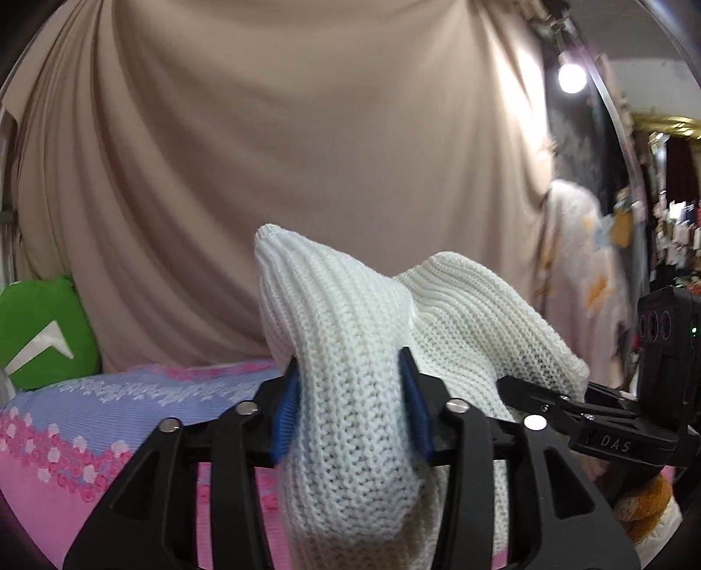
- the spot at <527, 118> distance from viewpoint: 22.5 in
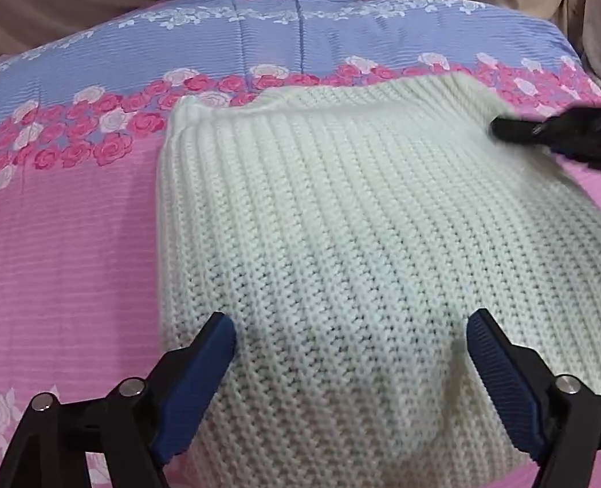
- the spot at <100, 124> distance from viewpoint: 10.7 in
